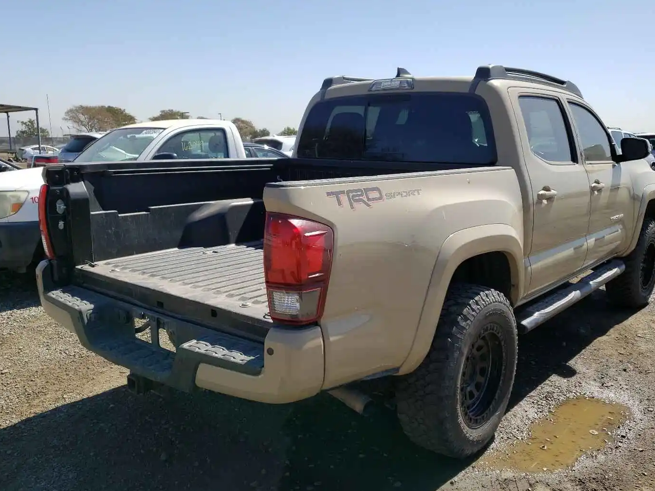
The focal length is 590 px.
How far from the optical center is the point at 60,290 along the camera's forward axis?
11.4 ft

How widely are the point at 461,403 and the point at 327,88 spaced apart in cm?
288

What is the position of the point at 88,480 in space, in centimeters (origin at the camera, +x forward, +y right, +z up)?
(315, -128, -126)

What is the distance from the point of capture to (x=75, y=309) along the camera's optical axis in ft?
10.3

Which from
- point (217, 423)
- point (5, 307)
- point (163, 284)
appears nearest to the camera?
point (163, 284)

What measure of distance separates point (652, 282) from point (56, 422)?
19.0 feet

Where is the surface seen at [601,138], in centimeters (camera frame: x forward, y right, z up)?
(507, 235, 92)

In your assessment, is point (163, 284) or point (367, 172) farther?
point (367, 172)

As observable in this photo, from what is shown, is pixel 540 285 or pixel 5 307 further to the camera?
pixel 5 307

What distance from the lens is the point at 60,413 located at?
3.90m

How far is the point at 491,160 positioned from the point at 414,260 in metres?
1.36

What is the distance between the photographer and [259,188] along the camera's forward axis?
4948 millimetres

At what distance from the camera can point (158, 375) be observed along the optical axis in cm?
275

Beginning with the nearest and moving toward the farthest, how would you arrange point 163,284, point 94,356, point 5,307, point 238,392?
point 238,392, point 163,284, point 94,356, point 5,307

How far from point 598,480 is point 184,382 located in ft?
7.41

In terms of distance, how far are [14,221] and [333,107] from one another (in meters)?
3.63

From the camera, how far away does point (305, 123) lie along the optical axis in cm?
505

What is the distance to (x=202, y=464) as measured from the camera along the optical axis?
10.9 ft

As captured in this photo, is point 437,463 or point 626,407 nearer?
point 437,463

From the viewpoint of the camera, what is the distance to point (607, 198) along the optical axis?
4841 mm

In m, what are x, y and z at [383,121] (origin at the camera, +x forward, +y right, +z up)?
(4.45, 0.42, 0.93)

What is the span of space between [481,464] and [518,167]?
5.91 feet

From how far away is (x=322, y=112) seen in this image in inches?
193
